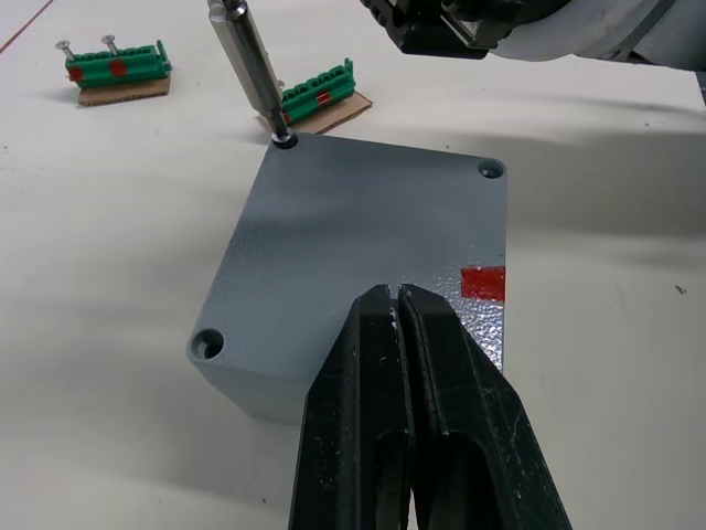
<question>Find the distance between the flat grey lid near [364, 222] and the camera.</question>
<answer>11.4 cm or so.</answer>
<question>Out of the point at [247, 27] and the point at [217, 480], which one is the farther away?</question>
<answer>It would be the point at [217, 480].</answer>
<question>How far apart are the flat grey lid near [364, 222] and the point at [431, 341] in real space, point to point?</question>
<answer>It comes to 5.0 cm.</answer>
